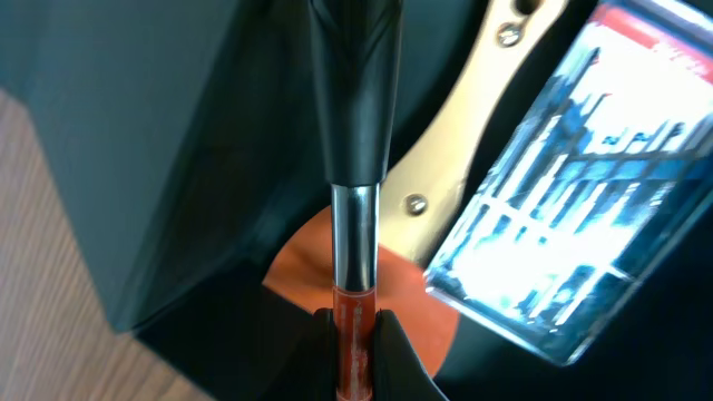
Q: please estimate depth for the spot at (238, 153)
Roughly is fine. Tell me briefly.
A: The z-distance from the camera to the spot at (238, 153) is 14 centimetres.
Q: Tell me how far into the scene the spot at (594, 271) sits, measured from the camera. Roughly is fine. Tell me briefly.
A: From the lens, the spot at (594, 271) is about 15 centimetres away.
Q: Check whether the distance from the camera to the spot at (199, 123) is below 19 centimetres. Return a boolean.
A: true
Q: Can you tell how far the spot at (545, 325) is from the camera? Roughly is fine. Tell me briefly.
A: The spot at (545, 325) appears at a camera distance of 16 centimetres.
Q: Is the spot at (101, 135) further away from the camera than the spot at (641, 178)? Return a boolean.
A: true
